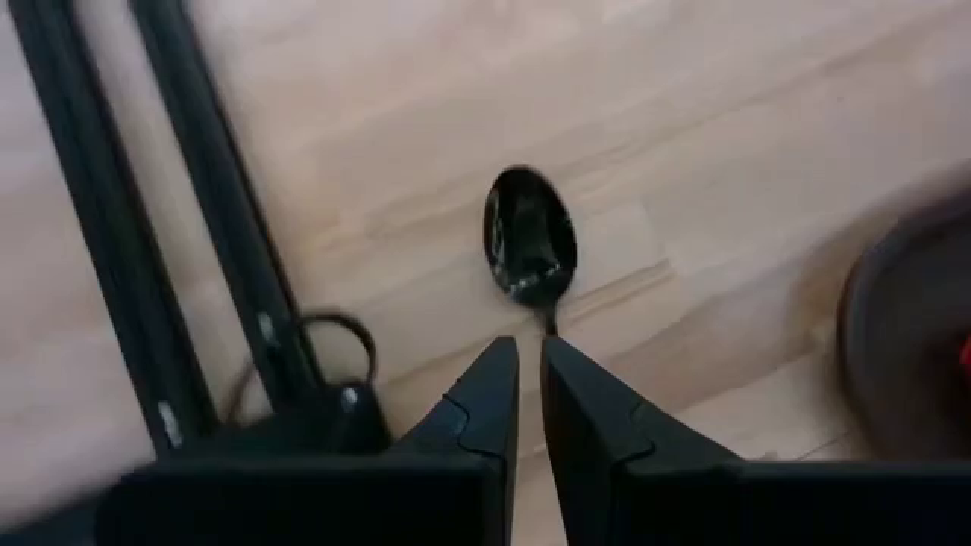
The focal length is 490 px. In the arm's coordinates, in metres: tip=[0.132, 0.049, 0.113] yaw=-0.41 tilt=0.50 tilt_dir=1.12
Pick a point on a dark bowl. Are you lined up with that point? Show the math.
Dark bowl: pixel (911, 334)
Where the gripper would land: (506, 355)
Error right in the picture ≈ 0.189 m
Error up in the picture ≈ 0.009 m
Picture right, in the arm's axes = (cos(yaw), sin(yaw)) = (cos(-0.41), sin(-0.41)) = (0.917, -0.399)
Picture up, in the arm's axes = (-sin(yaw), cos(yaw)) = (0.399, 0.917)
Move = error right · picture right + error up · picture up = 0.189 · (0.917, -0.399) + 0.009 · (0.399, 0.917) = (0.177, -0.067) m
Target = tip + move = (0.132, 0.049) + (0.177, -0.067) = (0.309, -0.018) m
Distance to move = √(0.177² + (-0.067)²) = 0.189 m
Lined up (within 0.02 m)? 0.189 ≥ 0.02, so no
